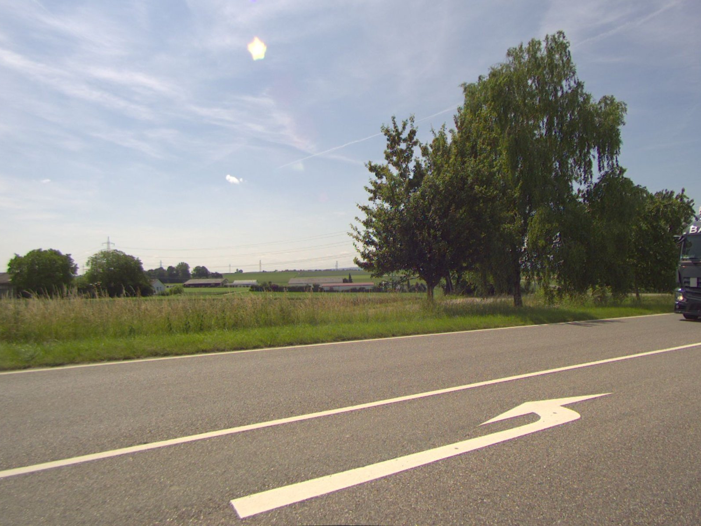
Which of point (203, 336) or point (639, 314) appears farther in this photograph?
point (639, 314)

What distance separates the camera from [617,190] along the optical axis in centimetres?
2300

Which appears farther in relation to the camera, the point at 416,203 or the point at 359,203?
the point at 359,203

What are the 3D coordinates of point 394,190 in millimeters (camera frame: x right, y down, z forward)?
(1748, -2750, 17054)

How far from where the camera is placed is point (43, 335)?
8.38 metres

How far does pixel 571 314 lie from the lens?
47.4 ft

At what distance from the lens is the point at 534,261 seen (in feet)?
72.3

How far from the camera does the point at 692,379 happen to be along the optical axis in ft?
19.7

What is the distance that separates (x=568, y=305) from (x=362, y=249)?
8427mm

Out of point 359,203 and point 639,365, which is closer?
point 639,365

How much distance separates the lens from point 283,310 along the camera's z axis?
1121 cm

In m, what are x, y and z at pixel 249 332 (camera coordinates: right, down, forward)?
(-2.09, 1.38, 8.90)

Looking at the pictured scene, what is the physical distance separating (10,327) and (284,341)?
529cm

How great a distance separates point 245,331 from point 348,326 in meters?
2.44

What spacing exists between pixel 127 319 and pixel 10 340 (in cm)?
205

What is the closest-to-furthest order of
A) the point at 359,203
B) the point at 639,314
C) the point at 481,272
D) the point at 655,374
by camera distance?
the point at 655,374 < the point at 639,314 < the point at 359,203 < the point at 481,272

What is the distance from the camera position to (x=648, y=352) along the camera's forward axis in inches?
313

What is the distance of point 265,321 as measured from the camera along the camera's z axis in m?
10.9

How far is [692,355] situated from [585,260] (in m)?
15.7

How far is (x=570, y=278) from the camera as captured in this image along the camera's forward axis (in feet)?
68.4

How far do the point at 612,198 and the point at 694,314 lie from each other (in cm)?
884

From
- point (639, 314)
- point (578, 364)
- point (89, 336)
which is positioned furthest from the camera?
point (639, 314)

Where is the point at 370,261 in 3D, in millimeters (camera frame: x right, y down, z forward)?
(837, -84, 17979)
